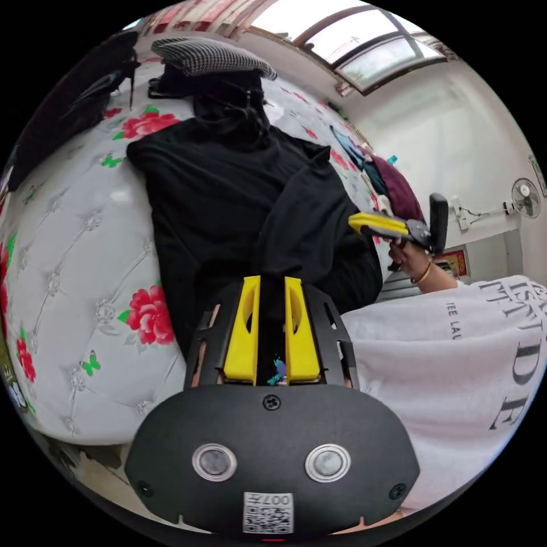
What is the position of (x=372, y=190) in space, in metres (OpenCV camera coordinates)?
(0.549, -0.496, 0.728)

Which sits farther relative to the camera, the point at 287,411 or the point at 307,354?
the point at 307,354

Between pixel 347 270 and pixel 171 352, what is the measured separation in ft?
1.255

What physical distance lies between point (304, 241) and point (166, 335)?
27.2 cm

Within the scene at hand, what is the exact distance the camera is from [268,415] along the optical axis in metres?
0.042

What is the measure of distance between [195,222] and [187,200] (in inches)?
1.45

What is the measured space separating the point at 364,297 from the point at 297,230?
0.914 ft

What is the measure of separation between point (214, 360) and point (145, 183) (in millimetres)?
284

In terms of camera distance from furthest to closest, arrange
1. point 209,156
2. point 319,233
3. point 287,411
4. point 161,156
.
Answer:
1. point 319,233
2. point 209,156
3. point 161,156
4. point 287,411

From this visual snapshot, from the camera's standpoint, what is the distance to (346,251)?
37.8 centimetres

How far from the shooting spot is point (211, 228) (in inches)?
8.06

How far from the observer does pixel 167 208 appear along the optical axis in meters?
0.172

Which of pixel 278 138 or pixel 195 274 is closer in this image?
pixel 195 274

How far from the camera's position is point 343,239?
0.360 metres

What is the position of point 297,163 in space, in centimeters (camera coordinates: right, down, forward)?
(6.2, -31.6, 37.5)

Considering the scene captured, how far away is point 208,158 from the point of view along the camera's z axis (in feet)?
0.732

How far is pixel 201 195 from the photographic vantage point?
0.202 m

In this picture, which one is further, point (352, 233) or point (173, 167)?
point (352, 233)

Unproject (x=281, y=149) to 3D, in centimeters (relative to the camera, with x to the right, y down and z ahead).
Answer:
(1.6, -35.3, 35.4)

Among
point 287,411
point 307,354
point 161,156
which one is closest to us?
point 287,411

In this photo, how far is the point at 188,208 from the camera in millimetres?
188

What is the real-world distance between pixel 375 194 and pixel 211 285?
979 mm

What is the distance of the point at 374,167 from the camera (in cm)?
74.0
